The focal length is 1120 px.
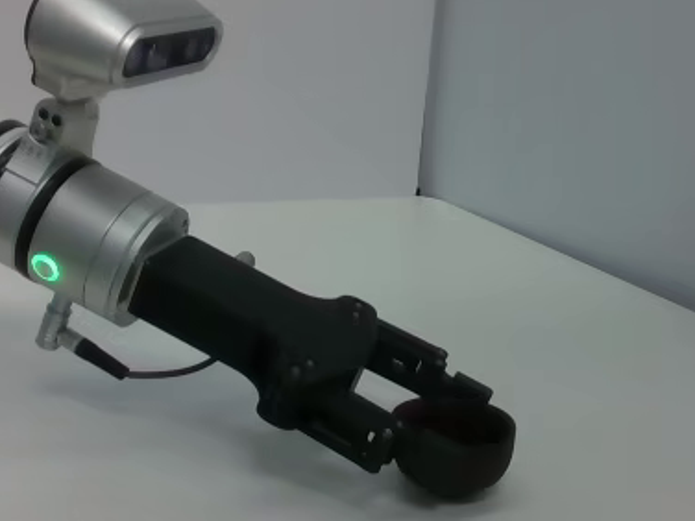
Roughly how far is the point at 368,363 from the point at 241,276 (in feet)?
0.221

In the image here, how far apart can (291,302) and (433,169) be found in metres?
0.585

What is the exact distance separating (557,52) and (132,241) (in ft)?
1.581

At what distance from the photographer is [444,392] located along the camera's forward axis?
0.469 meters

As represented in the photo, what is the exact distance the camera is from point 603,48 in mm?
792

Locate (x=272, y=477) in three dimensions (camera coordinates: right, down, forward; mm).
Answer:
(-30, 88, 455)

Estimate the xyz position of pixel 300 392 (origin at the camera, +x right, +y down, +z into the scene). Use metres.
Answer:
(-0.018, 0.050, 0.425)

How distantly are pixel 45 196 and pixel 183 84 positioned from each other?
0.446 m

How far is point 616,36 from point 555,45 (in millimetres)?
70

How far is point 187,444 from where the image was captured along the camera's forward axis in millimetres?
480

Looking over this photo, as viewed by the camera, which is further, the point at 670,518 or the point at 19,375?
the point at 19,375

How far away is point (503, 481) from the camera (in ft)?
1.536

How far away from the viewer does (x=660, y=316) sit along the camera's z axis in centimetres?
71.3

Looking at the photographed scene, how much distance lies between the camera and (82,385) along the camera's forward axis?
535mm

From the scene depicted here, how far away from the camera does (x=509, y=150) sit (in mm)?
906

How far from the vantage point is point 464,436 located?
1.519 feet

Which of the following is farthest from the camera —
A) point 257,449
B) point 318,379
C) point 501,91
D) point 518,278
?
point 501,91

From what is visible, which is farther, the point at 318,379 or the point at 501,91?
the point at 501,91

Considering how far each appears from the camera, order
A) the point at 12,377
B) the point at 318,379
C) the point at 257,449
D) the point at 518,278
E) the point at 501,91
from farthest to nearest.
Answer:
the point at 501,91 → the point at 518,278 → the point at 12,377 → the point at 257,449 → the point at 318,379

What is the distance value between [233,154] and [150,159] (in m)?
0.070

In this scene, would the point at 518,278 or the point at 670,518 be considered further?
the point at 518,278

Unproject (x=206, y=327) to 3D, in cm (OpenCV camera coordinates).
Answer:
(-5.6, 2.7, 44.7)

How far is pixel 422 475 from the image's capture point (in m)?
0.438
